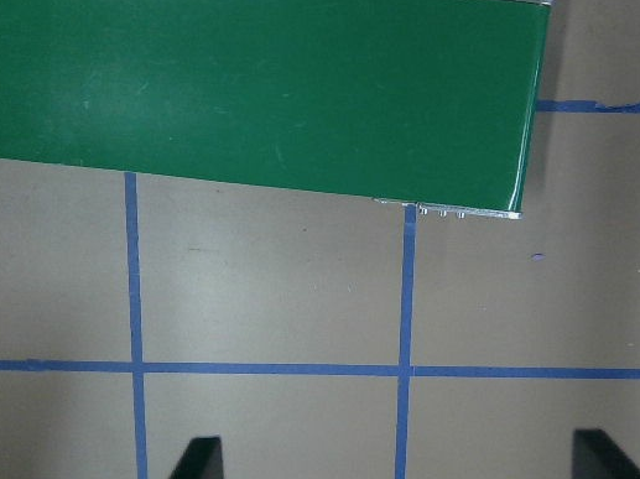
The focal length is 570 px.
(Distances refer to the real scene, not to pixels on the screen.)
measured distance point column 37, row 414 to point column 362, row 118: 41 cm.
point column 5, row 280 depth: 53 cm.
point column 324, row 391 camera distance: 54 cm.
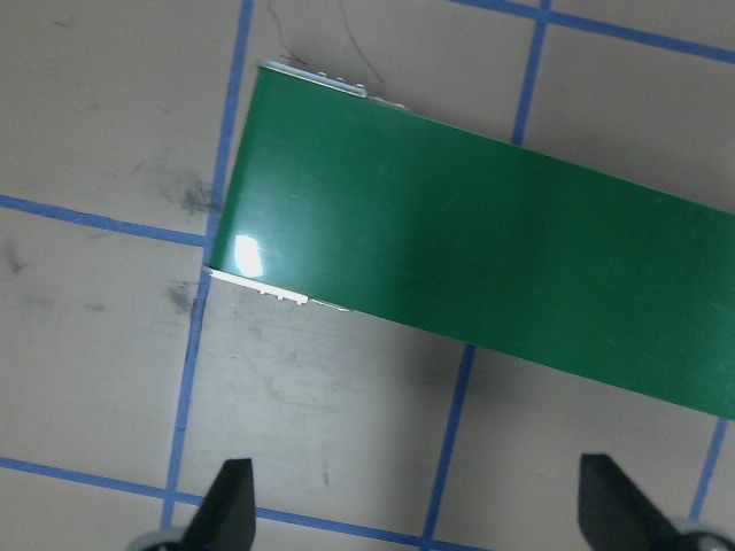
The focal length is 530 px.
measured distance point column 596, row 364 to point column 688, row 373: 7 cm.
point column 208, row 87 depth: 45 cm.
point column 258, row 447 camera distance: 49 cm.
